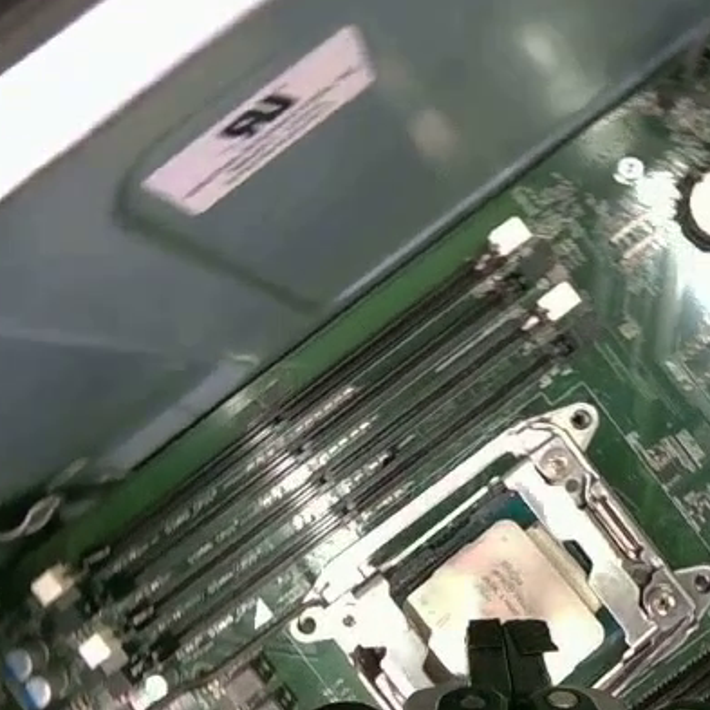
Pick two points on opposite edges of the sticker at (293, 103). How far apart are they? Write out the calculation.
True size ≈ 3.1 cm
Edge pixels: (167, 201), (363, 50)
Size in the image = √((363 - 167)² + (201 - 50)²) = 247 px
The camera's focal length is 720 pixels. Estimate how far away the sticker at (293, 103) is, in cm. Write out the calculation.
Depth = focal length × true size / size in the image = 720 × 3.1 / 247 = 9.0 cm
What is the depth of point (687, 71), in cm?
19.6
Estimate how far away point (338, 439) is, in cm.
19.6
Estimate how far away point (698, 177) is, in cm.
19.6
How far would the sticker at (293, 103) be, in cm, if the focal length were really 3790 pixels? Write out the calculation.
Depth = focal length × true size / size in the image = 3790 × 3.1 / 247 = 47.6 cm
